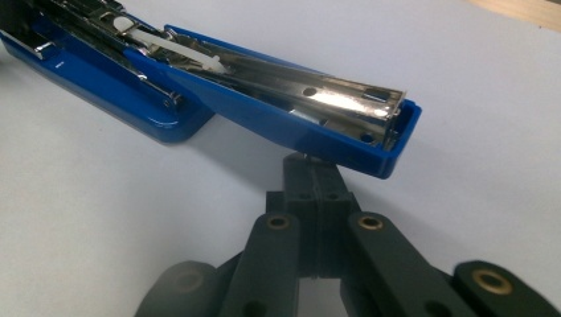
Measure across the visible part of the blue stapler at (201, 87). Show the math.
Real size: about 4.6 cm
Edge pixels: (185, 139), (216, 40)
Size in the image = sqrt((216 - 185)^2 + (139 - 40)^2) = 104 px
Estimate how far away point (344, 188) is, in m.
0.081
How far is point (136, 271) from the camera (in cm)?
10.1
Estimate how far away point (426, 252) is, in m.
0.109
